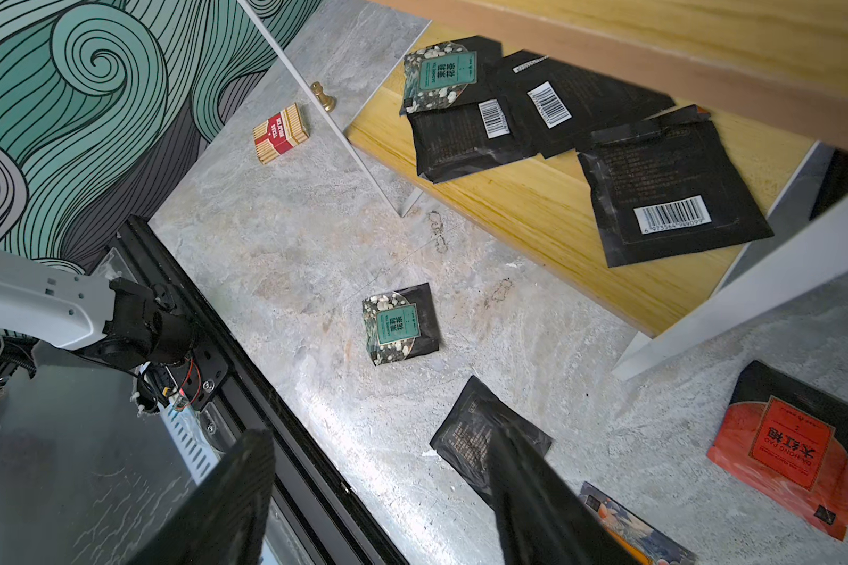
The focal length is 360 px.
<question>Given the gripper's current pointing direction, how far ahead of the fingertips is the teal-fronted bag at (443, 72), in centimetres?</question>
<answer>27.6 cm</answer>
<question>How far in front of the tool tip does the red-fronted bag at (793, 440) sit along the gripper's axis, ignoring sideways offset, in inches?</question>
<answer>4.8 in</answer>
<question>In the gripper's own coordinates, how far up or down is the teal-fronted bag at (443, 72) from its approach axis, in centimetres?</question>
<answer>up by 7.2 cm</answer>
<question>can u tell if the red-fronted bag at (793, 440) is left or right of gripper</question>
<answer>right</answer>
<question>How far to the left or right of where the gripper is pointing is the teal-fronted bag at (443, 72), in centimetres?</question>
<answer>right by 5.8 cm</answer>
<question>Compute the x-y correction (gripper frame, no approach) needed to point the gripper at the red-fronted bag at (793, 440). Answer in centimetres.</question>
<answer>right by 31.9 cm, down by 16.2 cm</answer>
